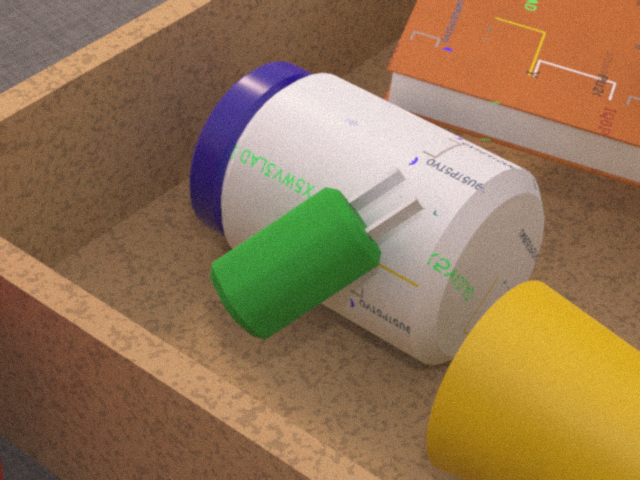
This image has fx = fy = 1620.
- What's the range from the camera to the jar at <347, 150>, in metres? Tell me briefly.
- Roughly 0.524 metres from the viewpoint.
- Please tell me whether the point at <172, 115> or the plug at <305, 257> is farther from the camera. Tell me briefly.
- The point at <172, 115>, by depth.
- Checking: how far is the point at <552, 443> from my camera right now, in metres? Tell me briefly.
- About 0.455 metres.
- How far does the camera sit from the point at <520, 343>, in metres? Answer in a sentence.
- That's 0.466 metres.
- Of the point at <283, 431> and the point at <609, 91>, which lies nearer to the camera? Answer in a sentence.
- The point at <283, 431> is in front.
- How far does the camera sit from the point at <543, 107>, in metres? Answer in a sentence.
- I'd estimate 0.551 metres.
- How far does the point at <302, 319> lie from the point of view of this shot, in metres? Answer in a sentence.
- It's about 0.562 metres away.
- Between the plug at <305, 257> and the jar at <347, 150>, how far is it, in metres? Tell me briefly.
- About 0.052 metres apart.
